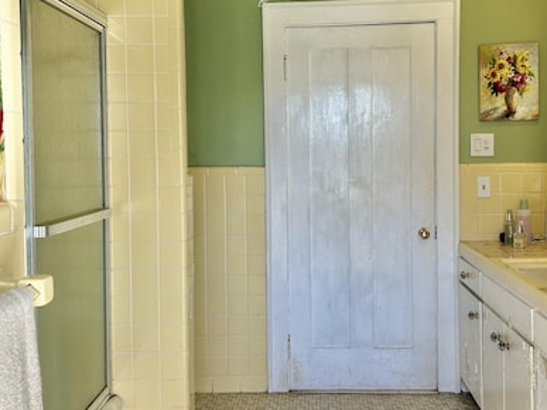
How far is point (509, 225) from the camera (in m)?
2.789
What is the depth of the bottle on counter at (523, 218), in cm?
281.4
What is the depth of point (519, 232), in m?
2.715
